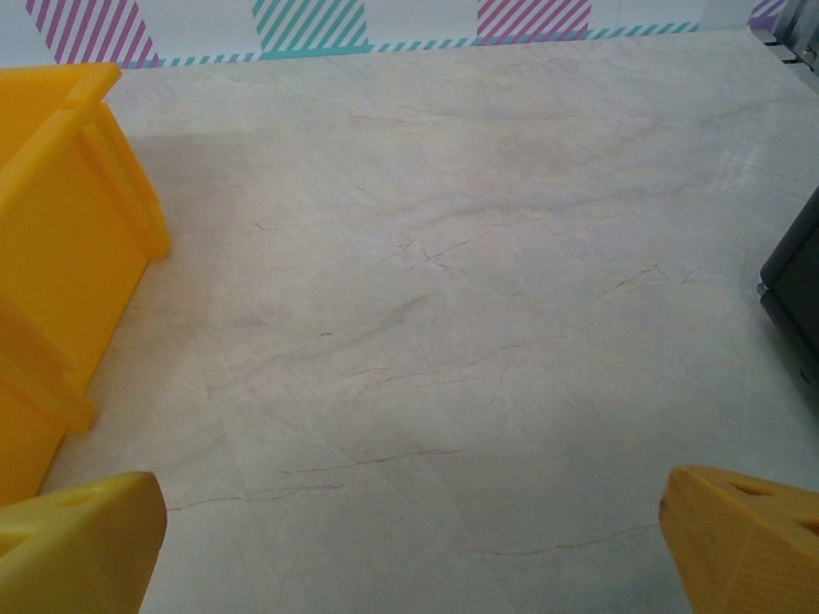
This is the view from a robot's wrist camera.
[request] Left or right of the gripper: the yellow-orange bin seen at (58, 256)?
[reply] Left.
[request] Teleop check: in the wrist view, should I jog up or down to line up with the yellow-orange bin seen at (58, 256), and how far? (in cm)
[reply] Up: 1.2 cm.
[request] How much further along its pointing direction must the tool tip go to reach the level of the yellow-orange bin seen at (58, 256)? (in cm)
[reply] About 9.5 cm.
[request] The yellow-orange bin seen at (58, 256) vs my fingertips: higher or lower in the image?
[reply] Higher.
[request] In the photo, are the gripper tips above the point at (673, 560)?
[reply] Yes.
